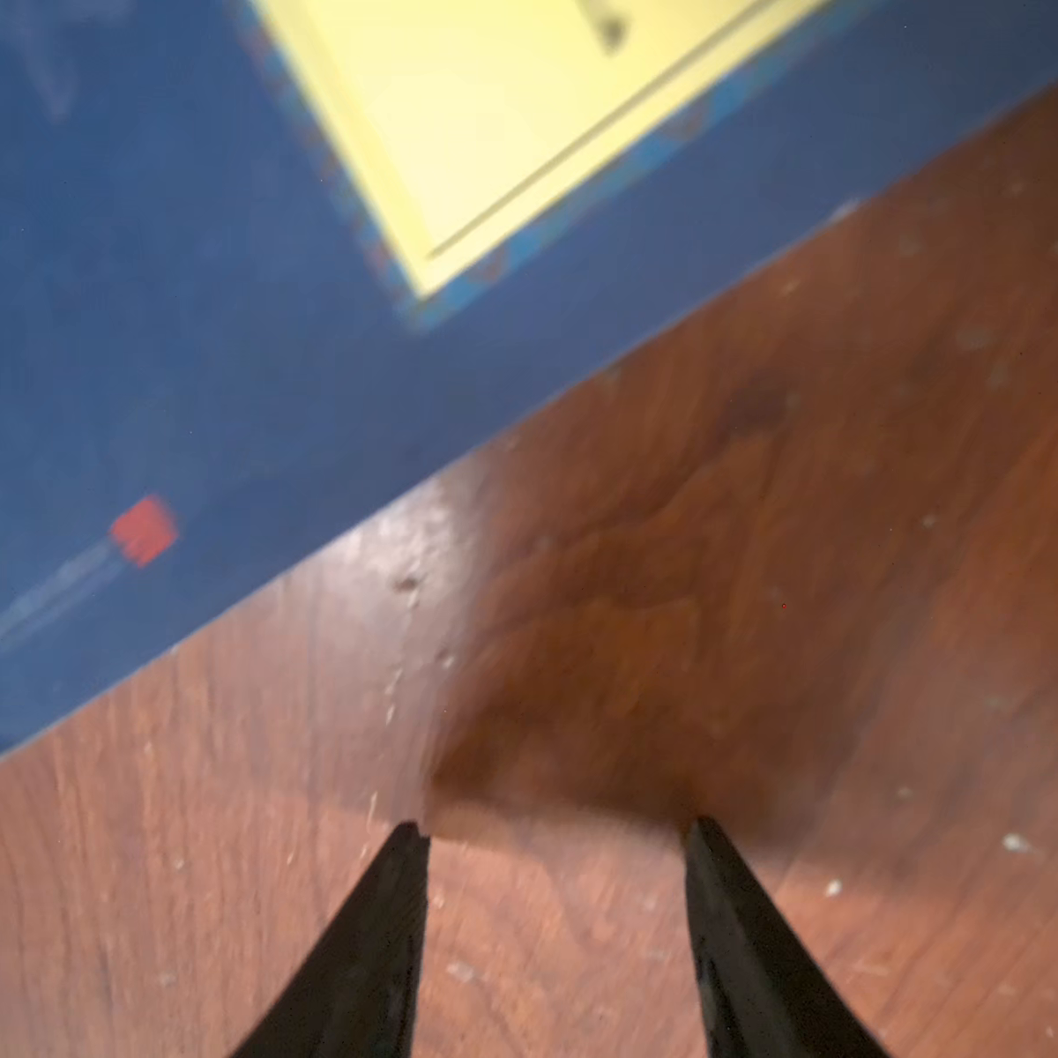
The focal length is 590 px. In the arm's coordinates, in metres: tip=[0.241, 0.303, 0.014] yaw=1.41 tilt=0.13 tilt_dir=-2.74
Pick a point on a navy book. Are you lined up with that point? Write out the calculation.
Navy book: pixel (16, 322)
Going straight down, the gripper lands at: (574, 849)
Gap right in the picture ≈ -0.066 m
Gap up in the picture ≈ 0.076 m
Picture right, in the arm's axes = (cos(yaw), sin(yaw)) = (cos(1.41), sin(1.41)) = (0.160, 0.987)
Picture up, in the arm's axes = (-sin(yaw), cos(yaw)) = (-0.987, 0.160)
Move = gap right * picture right + gap up * picture up = -0.066 * (0.160, 0.987) + 0.076 * (-0.987, 0.160) = (-0.086, -0.053) m
Target = tip + move = (0.241, 0.303) + (-0.086, -0.053) = (0.155, 0.250) m
Length of the move = sqrt((-0.086)^2 + (-0.053)^2) = 0.101 m
Lined up (within 0.02 m)? 0.101 >= 0.02, so no
